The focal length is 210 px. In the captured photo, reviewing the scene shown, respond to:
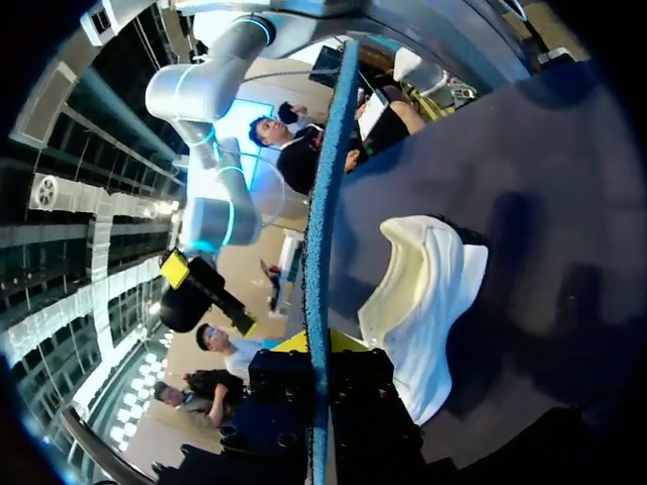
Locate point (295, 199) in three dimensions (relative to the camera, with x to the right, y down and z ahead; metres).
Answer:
(-0.275, -0.505, 2.217)

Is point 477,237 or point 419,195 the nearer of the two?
point 477,237

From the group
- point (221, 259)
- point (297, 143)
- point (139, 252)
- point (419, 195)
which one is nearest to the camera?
point (419, 195)

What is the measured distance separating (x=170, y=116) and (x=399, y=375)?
0.562m

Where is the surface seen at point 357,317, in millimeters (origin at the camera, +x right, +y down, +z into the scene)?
(76, 150, 434)

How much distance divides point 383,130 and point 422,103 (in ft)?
3.561

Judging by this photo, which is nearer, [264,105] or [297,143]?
[297,143]

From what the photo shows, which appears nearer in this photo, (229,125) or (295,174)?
(295,174)

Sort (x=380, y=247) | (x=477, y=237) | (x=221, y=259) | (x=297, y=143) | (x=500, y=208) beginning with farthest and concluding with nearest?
(x=221, y=259)
(x=297, y=143)
(x=380, y=247)
(x=477, y=237)
(x=500, y=208)

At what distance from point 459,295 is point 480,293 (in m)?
0.033

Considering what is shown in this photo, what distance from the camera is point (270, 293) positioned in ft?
8.028

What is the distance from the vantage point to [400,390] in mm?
177

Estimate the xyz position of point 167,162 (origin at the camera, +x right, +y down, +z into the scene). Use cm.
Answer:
(-457.9, -252.7, 475.3)

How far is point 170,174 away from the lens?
196.79 inches

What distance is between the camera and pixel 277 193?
215.4cm

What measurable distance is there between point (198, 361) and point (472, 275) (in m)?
2.822

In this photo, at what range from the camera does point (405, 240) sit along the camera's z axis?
0.191m

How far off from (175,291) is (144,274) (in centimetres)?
651.5

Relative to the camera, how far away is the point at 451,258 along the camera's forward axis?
0.185 meters

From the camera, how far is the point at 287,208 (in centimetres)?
225.4

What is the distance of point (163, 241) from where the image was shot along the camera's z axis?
18.276ft

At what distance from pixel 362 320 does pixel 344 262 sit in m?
0.355

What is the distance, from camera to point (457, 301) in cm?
19.1
